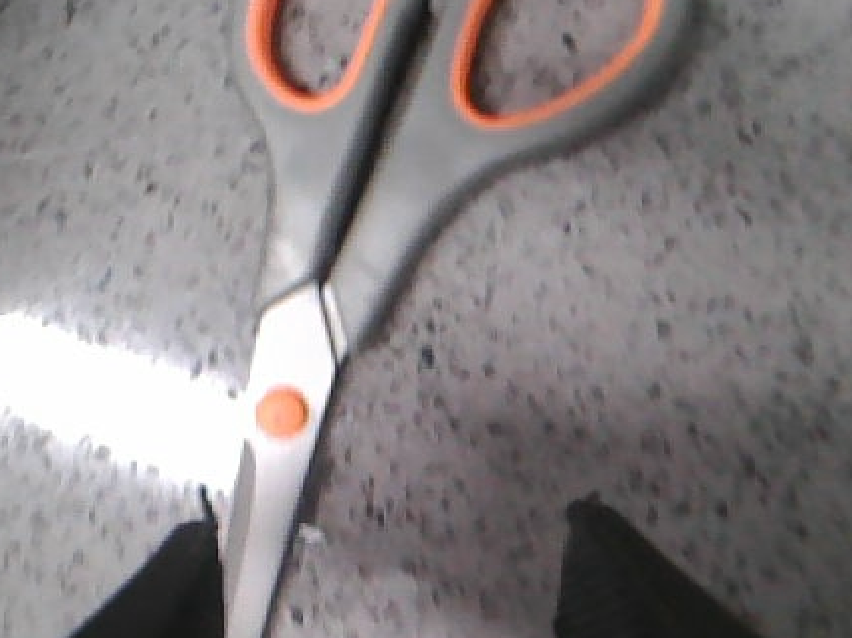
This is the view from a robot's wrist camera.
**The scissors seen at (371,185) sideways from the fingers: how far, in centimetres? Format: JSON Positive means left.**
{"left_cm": 0.4}

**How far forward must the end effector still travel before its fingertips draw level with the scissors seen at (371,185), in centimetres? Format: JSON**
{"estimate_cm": 7.5}

